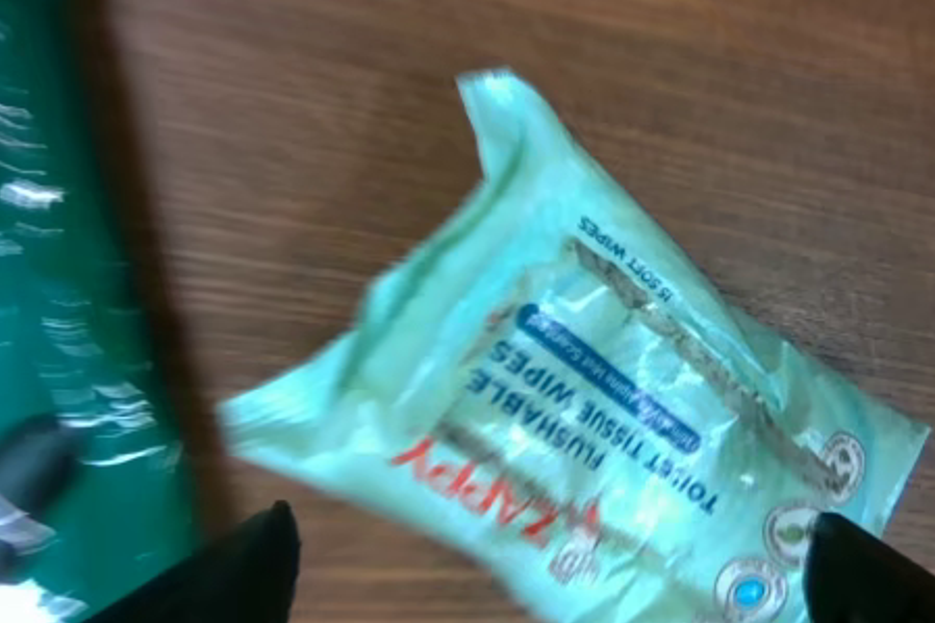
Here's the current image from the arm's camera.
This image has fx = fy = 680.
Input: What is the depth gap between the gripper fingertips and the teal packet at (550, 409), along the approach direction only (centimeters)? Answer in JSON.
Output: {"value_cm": 3}
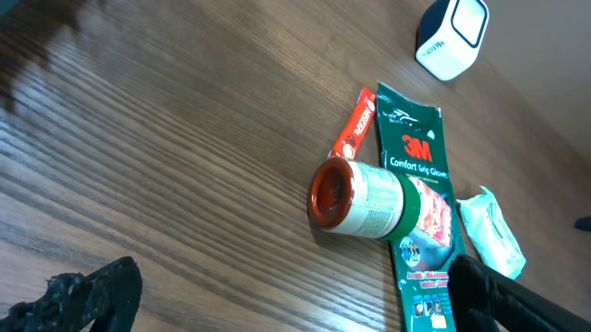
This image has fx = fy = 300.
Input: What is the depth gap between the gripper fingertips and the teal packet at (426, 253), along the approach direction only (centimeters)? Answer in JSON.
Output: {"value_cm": 19}
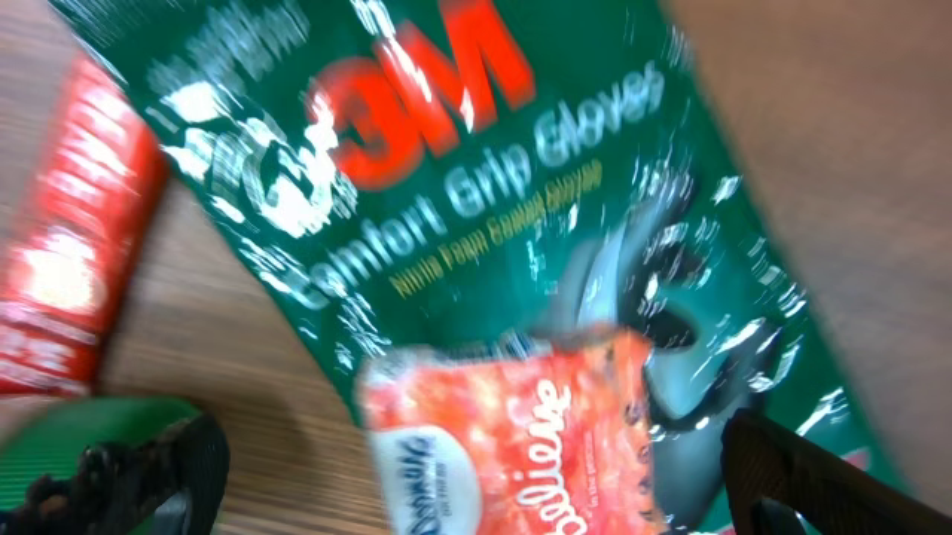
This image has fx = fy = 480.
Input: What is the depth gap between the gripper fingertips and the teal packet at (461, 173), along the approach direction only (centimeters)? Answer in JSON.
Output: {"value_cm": 6}
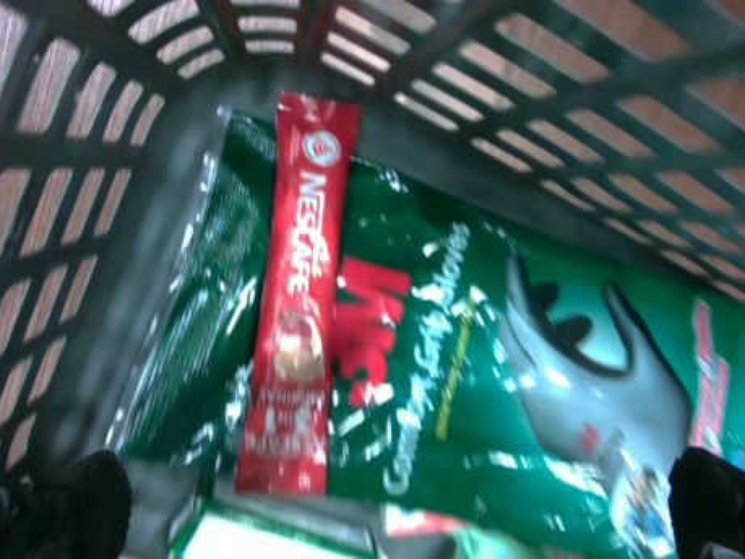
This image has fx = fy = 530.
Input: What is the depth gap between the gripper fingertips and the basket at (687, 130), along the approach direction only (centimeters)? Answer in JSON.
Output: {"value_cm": 6}
